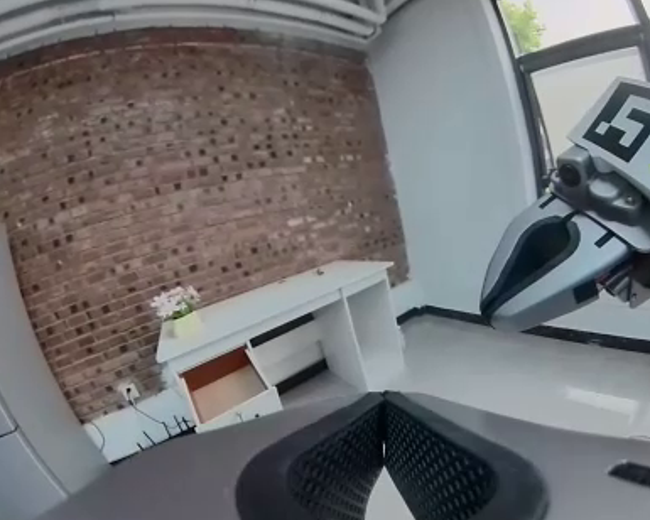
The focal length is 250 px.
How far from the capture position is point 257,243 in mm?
1718

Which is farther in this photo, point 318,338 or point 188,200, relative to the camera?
point 318,338

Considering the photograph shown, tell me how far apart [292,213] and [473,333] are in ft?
5.504

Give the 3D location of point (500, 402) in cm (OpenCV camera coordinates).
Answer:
(89.9, 78.1, 104.6)

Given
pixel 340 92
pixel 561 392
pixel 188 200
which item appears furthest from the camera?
pixel 340 92

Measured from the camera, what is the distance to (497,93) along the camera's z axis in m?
1.270

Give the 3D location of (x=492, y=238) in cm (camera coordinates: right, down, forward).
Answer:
(121.5, -16.1, 161.3)

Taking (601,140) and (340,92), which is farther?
(340,92)

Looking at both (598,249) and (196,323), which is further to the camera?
(196,323)

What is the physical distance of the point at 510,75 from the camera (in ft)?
3.969

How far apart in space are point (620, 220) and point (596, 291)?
47 mm

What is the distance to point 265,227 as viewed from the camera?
5.700ft

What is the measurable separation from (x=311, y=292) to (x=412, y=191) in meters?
1.386

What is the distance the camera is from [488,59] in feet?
4.032

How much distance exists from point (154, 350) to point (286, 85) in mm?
1973

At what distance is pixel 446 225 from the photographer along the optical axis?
6.297 ft

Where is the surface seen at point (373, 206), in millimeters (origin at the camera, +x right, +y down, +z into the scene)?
(414, -465, 2162)

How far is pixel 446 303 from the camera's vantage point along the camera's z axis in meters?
2.136

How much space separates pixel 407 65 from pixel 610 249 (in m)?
2.385

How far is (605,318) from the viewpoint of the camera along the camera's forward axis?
3.328 feet

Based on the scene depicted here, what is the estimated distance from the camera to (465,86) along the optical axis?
143.9 cm

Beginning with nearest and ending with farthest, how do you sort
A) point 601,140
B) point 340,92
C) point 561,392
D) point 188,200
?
point 601,140 → point 561,392 → point 188,200 → point 340,92

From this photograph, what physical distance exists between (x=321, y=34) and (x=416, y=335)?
269.7 cm
